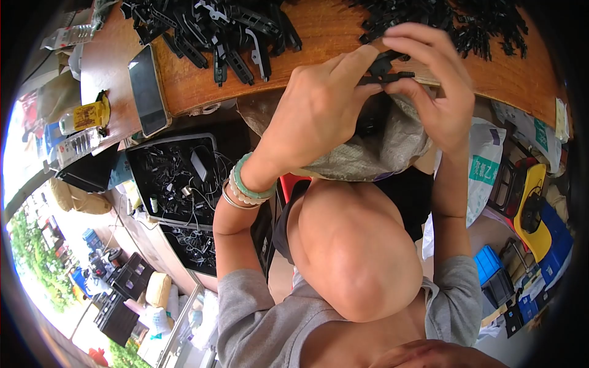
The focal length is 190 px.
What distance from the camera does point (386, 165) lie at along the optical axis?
1.052ft

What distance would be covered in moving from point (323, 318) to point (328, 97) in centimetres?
18.6

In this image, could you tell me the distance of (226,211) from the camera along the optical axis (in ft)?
0.79

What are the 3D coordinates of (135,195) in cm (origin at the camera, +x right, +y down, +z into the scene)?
(-99.6, 7.9, 89.6)

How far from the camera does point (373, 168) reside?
0.28 m

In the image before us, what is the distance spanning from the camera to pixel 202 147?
631 millimetres

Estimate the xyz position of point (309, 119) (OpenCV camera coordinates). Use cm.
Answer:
(1.2, -4.2, 12.2)

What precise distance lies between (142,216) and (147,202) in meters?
0.30

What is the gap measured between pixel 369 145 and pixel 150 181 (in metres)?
0.97

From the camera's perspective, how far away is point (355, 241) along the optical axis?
131 mm

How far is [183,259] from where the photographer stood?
3.290ft

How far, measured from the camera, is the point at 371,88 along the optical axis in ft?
0.43

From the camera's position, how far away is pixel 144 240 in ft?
5.19

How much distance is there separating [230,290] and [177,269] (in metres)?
2.25

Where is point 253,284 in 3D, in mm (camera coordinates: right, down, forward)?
(-50, 132, 215)

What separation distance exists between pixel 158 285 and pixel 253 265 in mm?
2580

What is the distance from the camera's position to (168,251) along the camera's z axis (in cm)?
163.3
